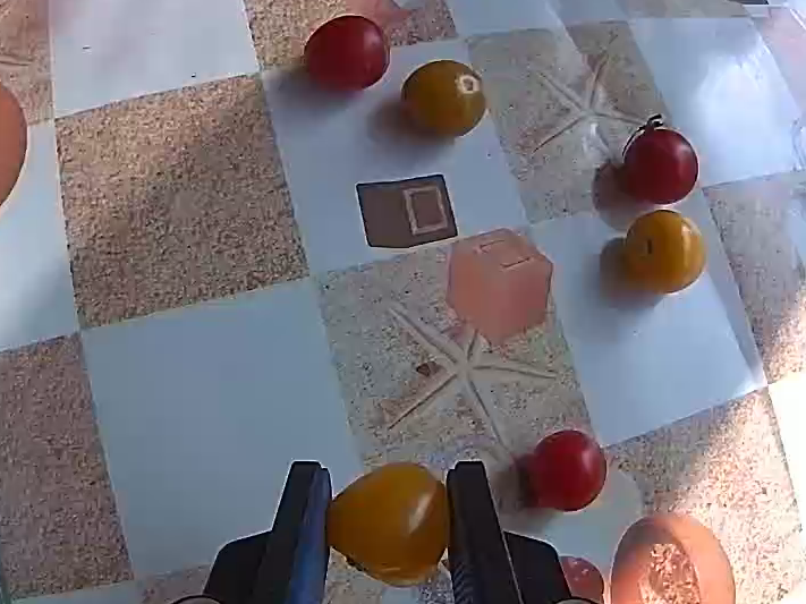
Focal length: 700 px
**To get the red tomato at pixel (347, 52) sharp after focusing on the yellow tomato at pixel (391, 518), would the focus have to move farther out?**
Yes.

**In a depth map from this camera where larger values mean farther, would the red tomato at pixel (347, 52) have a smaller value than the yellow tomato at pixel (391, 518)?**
No.

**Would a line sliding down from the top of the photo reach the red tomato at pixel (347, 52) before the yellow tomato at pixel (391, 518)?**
Yes.

